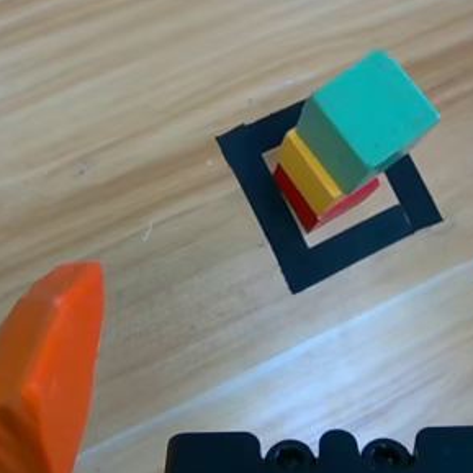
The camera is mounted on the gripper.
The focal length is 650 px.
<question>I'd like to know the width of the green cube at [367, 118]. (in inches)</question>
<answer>2.0in, roughly.</answer>
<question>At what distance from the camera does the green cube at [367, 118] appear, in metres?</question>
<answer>Looks like 0.264m.</answer>
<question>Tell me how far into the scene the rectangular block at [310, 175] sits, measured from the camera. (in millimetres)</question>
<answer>Looks like 307mm.</answer>
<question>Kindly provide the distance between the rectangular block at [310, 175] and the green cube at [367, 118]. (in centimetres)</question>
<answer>Estimated: 5.1cm.</answer>
